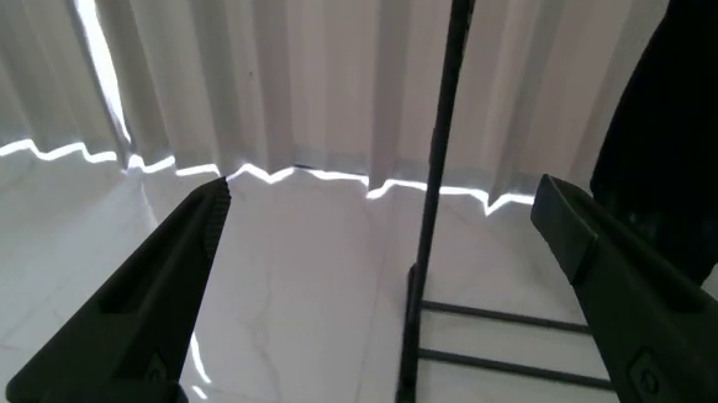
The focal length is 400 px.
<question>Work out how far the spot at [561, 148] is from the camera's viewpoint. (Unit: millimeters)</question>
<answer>1331 millimeters</answer>
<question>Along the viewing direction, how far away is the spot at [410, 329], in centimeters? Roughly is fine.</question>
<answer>89 centimeters</answer>
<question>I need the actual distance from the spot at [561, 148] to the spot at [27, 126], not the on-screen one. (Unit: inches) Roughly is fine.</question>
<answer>76 inches</answer>
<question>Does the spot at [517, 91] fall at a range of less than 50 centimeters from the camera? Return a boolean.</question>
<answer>false</answer>
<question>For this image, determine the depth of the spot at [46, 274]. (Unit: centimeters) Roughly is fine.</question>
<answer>101 centimeters</answer>
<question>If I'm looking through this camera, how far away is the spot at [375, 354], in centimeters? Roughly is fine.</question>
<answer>88 centimeters</answer>
